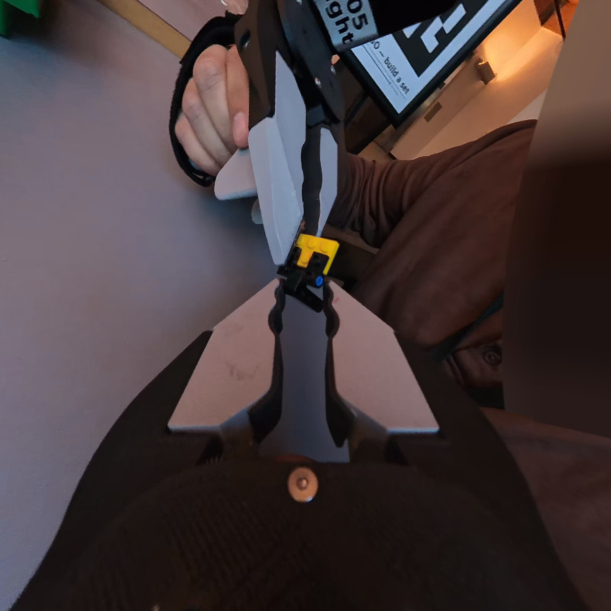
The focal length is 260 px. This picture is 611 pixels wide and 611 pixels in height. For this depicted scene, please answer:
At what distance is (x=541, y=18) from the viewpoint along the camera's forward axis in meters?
3.678

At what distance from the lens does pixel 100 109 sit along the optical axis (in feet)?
0.702

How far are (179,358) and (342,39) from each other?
21.6 cm

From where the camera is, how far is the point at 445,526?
0.045 metres

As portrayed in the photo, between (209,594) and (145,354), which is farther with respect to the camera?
(145,354)

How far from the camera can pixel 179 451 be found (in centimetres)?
5.9

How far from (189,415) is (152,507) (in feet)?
0.070

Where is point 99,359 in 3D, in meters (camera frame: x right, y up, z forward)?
(-0.099, -0.026, 0.123)

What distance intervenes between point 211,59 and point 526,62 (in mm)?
5682

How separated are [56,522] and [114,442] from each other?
0.069 m

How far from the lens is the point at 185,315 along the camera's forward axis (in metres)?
0.161

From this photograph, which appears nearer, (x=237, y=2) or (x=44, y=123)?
(x=44, y=123)

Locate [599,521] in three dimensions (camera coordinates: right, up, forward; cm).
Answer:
(17.1, -12.6, 14.9)

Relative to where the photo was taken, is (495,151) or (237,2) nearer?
(495,151)

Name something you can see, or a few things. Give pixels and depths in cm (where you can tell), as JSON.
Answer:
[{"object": "yellow plate", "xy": [310, 243], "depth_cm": 12.4}, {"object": "framed black-and-white sign", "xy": [426, 49], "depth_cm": 54.6}, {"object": "green bin", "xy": [16, 16]}, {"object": "small black lego assembly", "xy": [302, 281], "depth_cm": 12.5}]

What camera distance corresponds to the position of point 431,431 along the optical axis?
63 millimetres

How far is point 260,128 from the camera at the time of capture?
0.380 ft

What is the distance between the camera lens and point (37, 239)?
135mm
